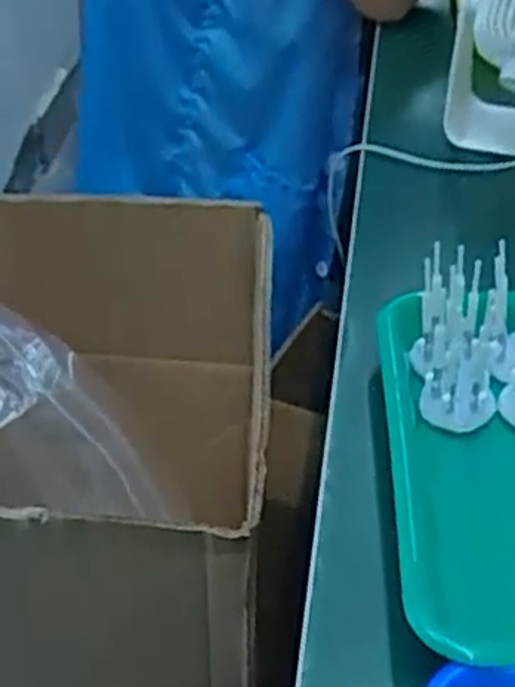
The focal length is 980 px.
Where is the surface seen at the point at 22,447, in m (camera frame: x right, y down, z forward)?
(-0.190, 0.085, 0.798)

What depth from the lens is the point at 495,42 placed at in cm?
67.5

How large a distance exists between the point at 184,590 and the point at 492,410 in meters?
0.200

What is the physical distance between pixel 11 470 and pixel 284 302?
1.814 feet

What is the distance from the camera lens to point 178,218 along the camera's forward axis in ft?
2.558

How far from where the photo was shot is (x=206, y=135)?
1.227m

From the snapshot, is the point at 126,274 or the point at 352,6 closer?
the point at 126,274

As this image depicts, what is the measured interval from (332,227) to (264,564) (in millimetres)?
395

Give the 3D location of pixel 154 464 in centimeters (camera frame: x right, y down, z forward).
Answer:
(-10.0, 11.8, 95.7)

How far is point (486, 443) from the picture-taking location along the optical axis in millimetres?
505

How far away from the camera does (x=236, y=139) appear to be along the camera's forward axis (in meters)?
1.216

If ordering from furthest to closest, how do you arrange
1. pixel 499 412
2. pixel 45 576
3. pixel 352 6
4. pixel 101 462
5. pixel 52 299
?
pixel 352 6, pixel 52 299, pixel 101 462, pixel 45 576, pixel 499 412

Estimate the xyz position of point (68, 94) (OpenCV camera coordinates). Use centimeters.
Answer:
(-44.8, -58.9, 241.6)

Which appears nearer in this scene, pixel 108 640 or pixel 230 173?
pixel 108 640

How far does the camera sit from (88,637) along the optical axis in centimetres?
58.4

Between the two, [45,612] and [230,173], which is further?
[230,173]

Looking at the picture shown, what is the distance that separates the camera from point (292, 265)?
48.03 inches

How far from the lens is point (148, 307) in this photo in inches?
34.18

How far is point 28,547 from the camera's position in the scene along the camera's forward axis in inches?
21.41

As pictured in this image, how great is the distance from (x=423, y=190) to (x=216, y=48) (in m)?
0.485

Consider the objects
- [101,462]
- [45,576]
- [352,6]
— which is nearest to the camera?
[45,576]

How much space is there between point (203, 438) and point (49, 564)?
0.389 m

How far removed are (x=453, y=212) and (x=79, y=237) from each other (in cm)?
29.7
